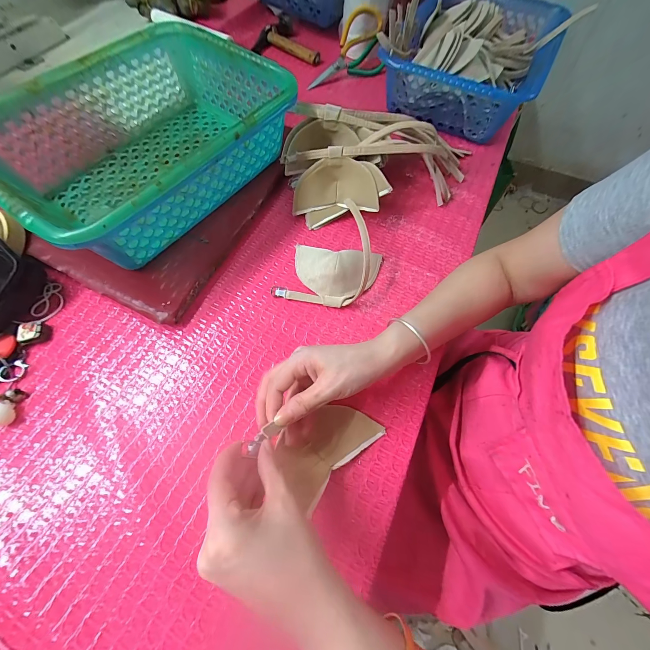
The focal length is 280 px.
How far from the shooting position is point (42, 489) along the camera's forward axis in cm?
27.9

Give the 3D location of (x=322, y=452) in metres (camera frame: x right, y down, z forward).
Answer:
(-0.003, 0.127, 0.283)

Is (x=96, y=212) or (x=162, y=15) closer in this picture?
(x=96, y=212)

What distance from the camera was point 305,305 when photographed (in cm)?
37.0

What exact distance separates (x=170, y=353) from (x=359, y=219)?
0.941ft

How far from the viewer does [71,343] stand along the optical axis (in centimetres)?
34.3

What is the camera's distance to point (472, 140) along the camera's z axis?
0.506 metres

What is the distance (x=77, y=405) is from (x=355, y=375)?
31.2cm

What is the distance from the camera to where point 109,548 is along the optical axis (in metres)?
0.261

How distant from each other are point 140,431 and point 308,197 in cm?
36.9

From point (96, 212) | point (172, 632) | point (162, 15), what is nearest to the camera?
point (172, 632)

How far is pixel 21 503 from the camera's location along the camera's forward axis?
27.4 cm

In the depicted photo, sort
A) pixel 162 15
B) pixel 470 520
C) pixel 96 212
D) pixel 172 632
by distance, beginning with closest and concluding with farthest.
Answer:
pixel 172 632, pixel 470 520, pixel 96 212, pixel 162 15

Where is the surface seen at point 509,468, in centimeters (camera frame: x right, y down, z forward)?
(18.0, 14.0, 27.5)

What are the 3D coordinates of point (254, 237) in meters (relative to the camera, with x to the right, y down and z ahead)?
(-0.105, -0.129, 0.419)

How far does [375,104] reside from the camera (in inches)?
25.89

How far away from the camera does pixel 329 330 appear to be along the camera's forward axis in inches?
13.96

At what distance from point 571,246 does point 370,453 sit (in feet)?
0.858

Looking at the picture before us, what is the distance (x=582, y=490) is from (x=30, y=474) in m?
0.482

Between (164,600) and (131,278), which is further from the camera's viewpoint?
(131,278)

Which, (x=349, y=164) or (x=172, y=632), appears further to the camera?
(x=349, y=164)

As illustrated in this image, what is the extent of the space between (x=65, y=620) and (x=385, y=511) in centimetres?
28.9

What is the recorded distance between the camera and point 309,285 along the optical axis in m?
0.377
